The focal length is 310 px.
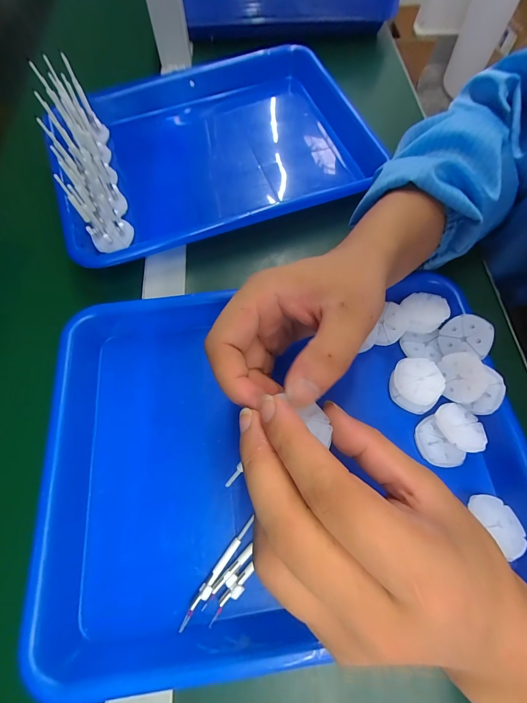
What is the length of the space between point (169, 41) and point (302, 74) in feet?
0.580

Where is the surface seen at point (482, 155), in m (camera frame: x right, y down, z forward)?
(0.166, -0.149, 0.237)

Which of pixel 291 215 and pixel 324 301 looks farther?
pixel 291 215

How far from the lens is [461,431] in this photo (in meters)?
0.221

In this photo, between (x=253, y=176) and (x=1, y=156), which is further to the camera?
(x=1, y=156)

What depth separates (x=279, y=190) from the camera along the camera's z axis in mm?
346

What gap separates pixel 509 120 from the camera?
0.249m

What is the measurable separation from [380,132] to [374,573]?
2.113 ft

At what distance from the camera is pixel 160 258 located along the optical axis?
305 millimetres

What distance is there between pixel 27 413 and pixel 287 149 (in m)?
0.625

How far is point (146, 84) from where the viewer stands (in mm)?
371

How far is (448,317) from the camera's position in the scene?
25.1cm

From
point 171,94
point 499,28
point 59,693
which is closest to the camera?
point 59,693

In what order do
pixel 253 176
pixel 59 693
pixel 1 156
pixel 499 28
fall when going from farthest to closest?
1. pixel 499 28
2. pixel 1 156
3. pixel 253 176
4. pixel 59 693

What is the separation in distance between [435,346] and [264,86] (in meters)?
0.395

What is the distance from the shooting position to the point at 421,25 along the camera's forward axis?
160.3 cm

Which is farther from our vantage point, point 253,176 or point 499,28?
point 499,28

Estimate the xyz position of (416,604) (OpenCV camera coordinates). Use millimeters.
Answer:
(53, 87, 103)

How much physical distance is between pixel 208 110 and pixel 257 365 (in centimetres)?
39.0

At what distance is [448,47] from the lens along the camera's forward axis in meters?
1.629

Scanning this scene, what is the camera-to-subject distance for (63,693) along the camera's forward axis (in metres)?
0.161

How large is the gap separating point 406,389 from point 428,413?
0.027 metres

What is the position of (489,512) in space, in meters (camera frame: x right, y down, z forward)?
(0.155, 0.111, 0.207)
